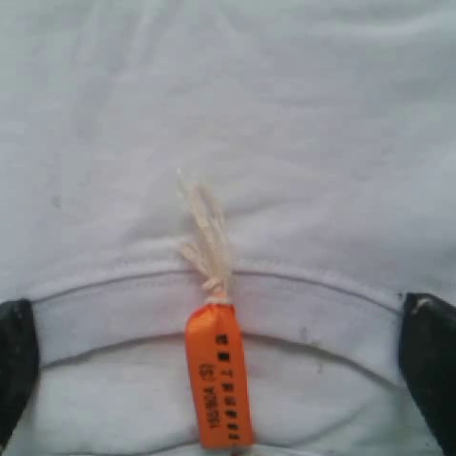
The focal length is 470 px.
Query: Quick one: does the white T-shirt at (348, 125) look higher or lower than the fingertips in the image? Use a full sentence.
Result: In the image, the white T-shirt at (348, 125) appears higher than the fingertips.
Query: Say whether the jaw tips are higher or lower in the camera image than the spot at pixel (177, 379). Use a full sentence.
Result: The jaw tips are higher in the camera image.
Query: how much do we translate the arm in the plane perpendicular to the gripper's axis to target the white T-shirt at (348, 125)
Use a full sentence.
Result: The gripper is lined up with the white T-shirt once it moves 3.2 cm to the right and 5.0 cm up.
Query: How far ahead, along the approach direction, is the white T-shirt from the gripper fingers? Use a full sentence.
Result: Projected onto the approach axis, the distance from the fingertips to the white T-shirt comes to 1.5 cm.
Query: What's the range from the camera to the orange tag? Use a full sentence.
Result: The distance from the camera to the orange tag is 11.0 cm.
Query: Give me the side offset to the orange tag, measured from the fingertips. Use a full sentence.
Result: Laterally, the orange tag lies away from the gripper tips by 0.1 cm to the left.
